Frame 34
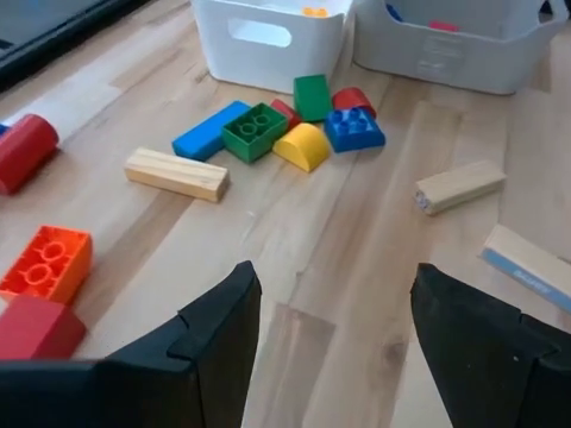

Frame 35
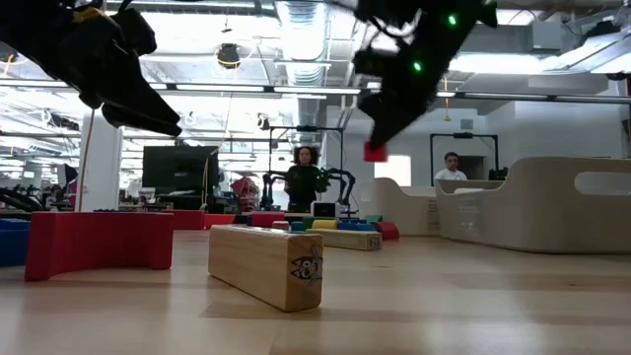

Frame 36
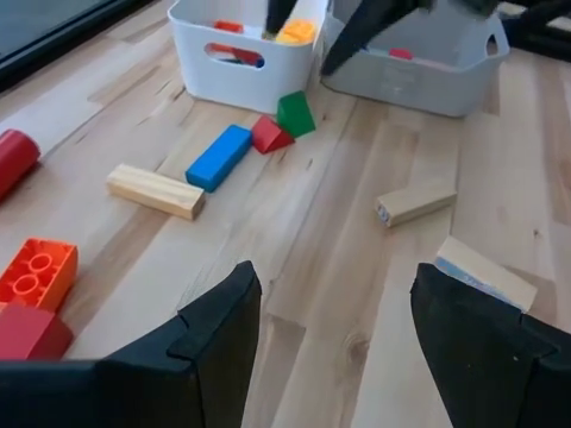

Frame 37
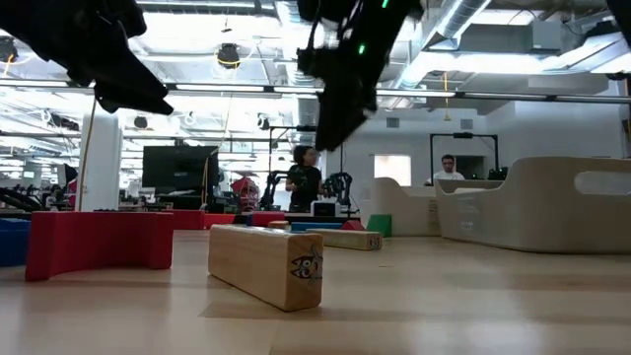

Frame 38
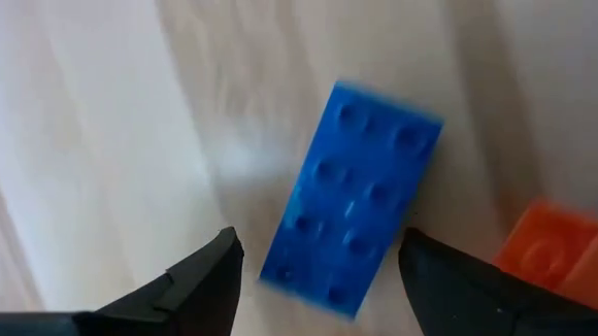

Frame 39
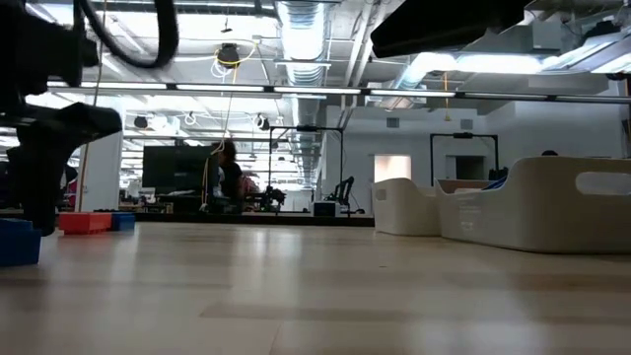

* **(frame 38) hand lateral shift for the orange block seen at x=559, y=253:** 6.1 cm to the right
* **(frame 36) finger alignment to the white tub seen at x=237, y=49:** 7.1 cm to the left / 8.2 cm up
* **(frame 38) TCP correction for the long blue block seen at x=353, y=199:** 0.7 cm to the right / 2.2 cm up
